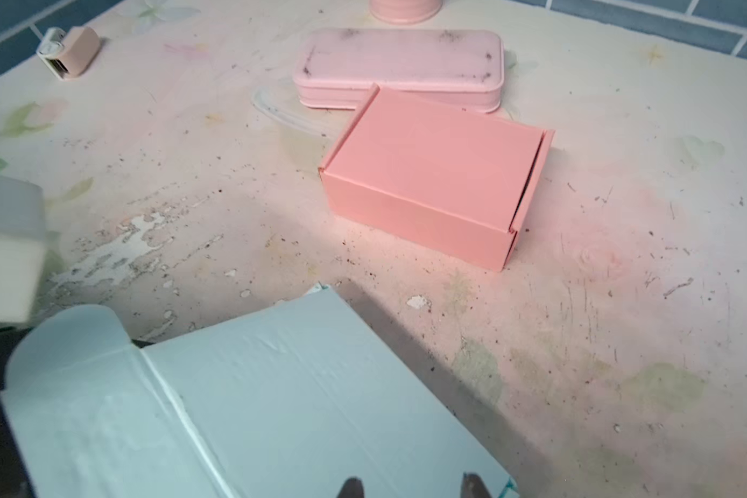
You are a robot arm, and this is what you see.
Operator: what is distance between the pink pencil case at pixel (439,63) and the pink box at pixel (428,171)
Robot: approx. 15 cm
Operator: Give me the width of the pink box at pixel (428,171), please.
Robot: approx. 15 cm
Operator: Between the light-blue paper box at pixel (191,444) and the small beige gadget at pixel (70,50), what's the distance?
Robot: approx. 50 cm
